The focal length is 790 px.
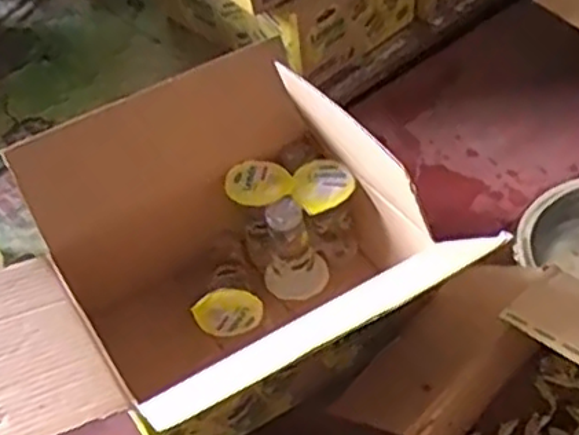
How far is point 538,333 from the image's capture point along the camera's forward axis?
66.0cm

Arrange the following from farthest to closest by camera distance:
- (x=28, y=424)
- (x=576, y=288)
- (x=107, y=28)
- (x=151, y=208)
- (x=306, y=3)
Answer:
(x=107, y=28) > (x=306, y=3) > (x=151, y=208) > (x=576, y=288) > (x=28, y=424)

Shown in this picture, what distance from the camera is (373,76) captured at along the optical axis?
118.4cm

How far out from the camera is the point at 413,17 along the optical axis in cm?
117.7

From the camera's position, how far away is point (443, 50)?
121.4cm

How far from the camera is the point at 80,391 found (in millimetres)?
687

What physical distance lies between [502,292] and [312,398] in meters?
0.214

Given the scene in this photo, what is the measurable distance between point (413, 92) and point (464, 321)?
49.0cm

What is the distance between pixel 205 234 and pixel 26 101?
17.44 inches

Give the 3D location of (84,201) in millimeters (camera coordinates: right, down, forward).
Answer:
(-209, -16, 800)

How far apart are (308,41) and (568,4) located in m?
0.368

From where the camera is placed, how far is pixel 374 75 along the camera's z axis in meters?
1.185

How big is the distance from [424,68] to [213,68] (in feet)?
1.539

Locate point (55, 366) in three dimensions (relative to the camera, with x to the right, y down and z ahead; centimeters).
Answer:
(-21.3, 13.6, 70.8)

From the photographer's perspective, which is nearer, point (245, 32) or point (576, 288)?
point (576, 288)

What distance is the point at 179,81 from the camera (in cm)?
81.2

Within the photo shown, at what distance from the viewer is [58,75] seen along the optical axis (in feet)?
4.034

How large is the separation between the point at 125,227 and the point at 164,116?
13.5 cm

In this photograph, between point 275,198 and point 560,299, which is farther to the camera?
point 275,198

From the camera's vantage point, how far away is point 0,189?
102.3cm

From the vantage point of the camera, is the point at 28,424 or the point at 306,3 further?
the point at 306,3

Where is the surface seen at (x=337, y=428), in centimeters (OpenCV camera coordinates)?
(4.8, 21.0, 78.5)

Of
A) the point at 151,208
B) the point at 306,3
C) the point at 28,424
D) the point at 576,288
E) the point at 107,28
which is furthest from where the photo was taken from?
the point at 107,28
